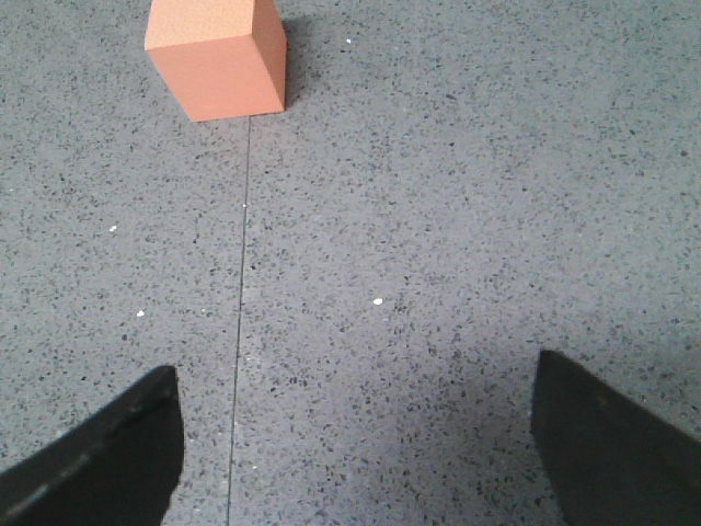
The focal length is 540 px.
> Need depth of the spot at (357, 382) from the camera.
25.8 centimeters
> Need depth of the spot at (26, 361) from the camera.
28.9 centimeters
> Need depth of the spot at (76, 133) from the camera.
35.3 centimeters
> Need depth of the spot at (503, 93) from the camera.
31.6 centimeters
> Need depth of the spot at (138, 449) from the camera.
9.2 centimeters
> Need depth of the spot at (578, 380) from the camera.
9.8 centimeters
